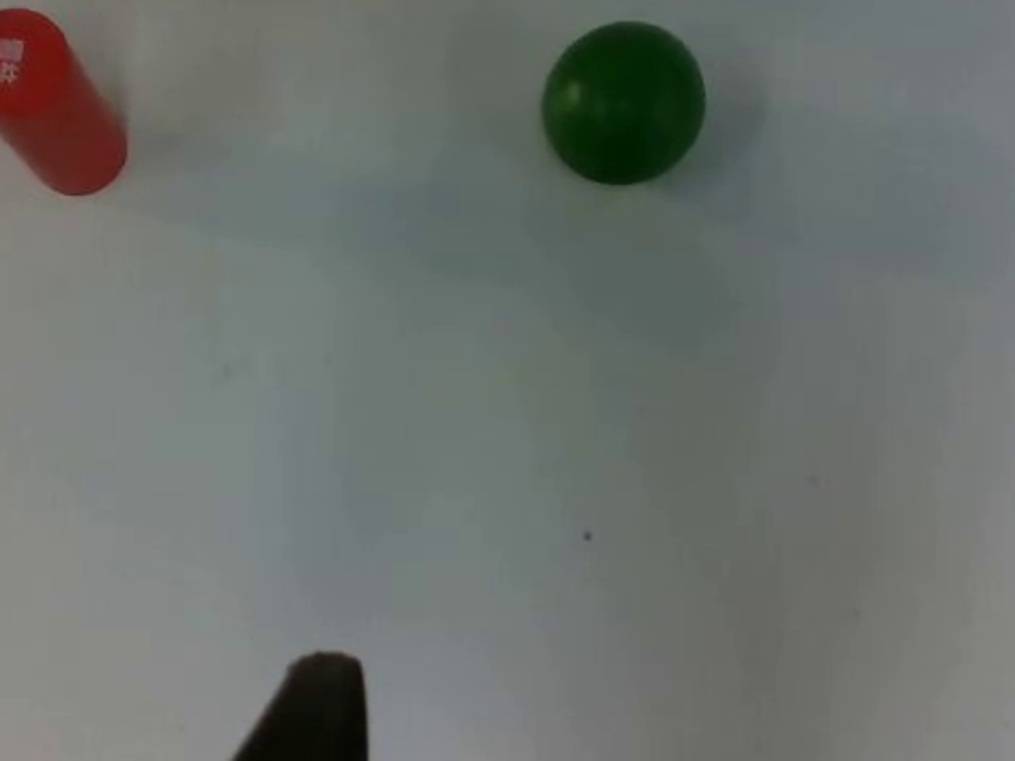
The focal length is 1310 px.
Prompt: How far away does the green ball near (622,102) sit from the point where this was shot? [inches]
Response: 13.8

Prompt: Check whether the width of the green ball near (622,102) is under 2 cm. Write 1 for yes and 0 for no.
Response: 0

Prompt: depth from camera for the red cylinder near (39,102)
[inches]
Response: 13.1

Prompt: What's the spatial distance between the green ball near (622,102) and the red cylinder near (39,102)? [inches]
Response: 5.9

